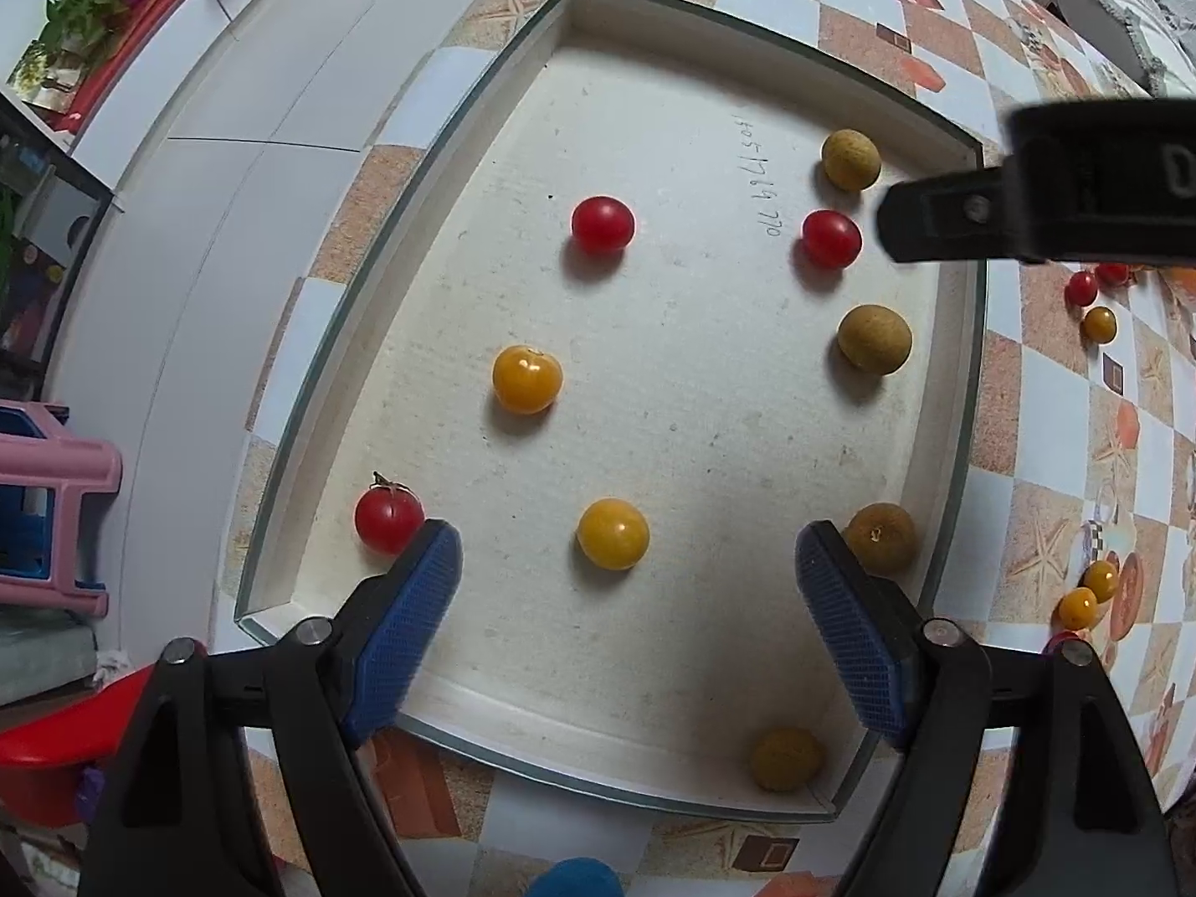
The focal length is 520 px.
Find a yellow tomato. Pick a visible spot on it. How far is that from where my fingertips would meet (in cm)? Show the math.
Where the fingertips would meet: pixel (626, 521), depth ≈ 13.1 cm
Yellow tomato: pixel (613, 534), depth ≈ 14.7 cm
Forward = object depth − fingertip depth = 14.7 − 13.1 = 1.6 cm
Right of the fingertips ≈ -0.4 cm
Down from the fingertips ≈ 0.8 cm
Total distance = √(forward² + right² + down²) = √(1.6² + (-0.4)² + 0.8²) = 1.8 cm
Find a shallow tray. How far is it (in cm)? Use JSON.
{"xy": [971, 353], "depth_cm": 16.1}
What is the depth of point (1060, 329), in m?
0.202
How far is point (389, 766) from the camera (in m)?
0.138
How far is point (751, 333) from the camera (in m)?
0.180
